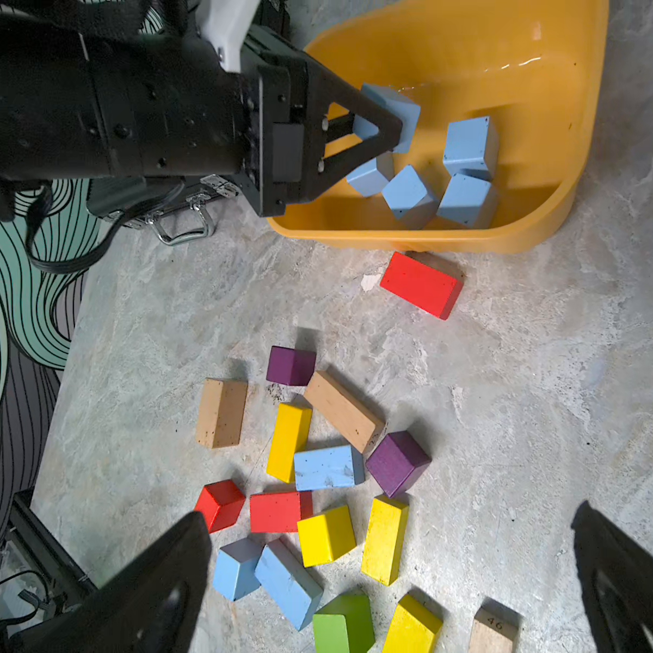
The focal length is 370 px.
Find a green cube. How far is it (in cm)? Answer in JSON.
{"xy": [342, 624], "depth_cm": 25.4}
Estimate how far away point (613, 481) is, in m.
0.215
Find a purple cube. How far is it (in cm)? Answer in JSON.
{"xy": [396, 463], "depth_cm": 25.1}
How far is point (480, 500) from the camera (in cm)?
24.8
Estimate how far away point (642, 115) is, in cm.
23.8
